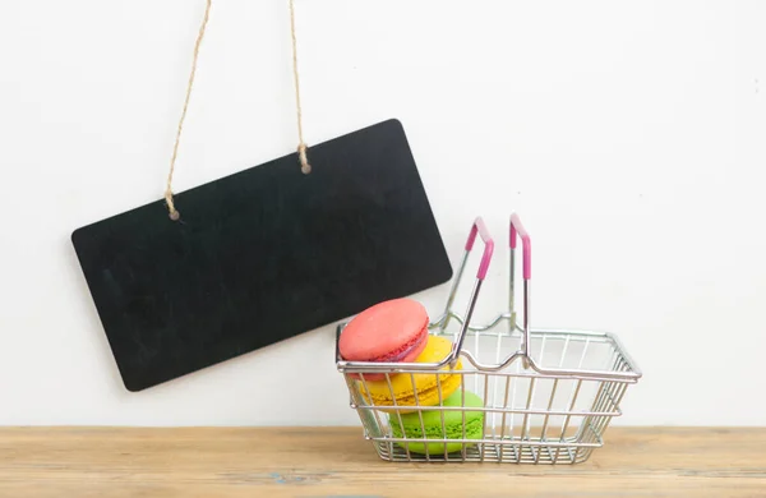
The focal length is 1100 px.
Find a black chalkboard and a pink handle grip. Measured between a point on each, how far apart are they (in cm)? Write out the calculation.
Black chalkboard: at (261, 256), depth ~ 54.4 cm
Pink handle grip: at (524, 243), depth ~ 49.1 cm
Difference across the image ~ 12.4 cm
Depth difference = 54.4 - 49.1 = 5.3 cm
Total distance = sqrt(difference across the image**2 + depth difference**2) = sqrt(12.4**2 + 5.3**2) = 13.5 cm
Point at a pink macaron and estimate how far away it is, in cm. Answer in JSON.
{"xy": [386, 333], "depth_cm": 48.7}
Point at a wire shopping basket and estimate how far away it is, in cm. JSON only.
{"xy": [504, 378], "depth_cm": 56.5}
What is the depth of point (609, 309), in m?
0.56
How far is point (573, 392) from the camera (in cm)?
55.8
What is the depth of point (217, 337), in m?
0.55
